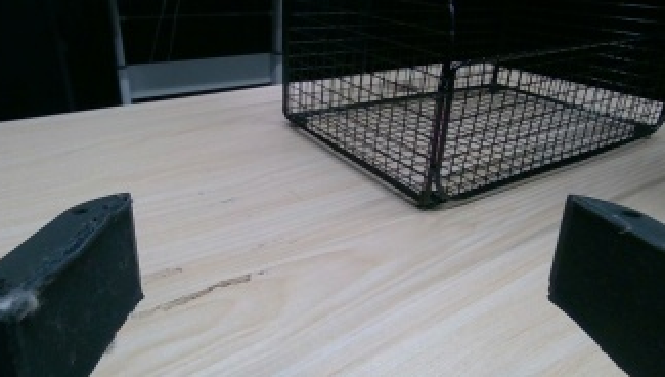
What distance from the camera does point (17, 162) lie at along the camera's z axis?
335 mm

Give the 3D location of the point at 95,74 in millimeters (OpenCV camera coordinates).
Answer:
(-1005, -481, 1805)

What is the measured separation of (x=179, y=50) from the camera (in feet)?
6.842

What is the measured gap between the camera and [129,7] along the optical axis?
1.889 meters

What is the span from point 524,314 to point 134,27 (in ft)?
6.969

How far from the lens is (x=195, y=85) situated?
1872 millimetres

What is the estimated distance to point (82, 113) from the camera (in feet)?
1.457

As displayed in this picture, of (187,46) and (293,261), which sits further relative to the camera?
(187,46)

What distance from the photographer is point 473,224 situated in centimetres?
29.6

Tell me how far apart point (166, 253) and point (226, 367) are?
0.092 metres

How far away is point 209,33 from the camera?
2132 millimetres

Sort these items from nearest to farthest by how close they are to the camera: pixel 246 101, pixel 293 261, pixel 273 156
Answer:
pixel 293 261
pixel 273 156
pixel 246 101

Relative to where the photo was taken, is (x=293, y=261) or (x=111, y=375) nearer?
(x=111, y=375)

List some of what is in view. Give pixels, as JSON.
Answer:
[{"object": "basket", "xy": [488, 68]}]

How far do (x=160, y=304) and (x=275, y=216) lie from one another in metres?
0.099

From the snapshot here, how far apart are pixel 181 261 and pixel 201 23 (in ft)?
6.885

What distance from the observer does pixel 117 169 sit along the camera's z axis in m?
0.338

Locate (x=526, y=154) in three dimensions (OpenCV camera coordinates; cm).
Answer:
(17.0, -3.0, 40.0)
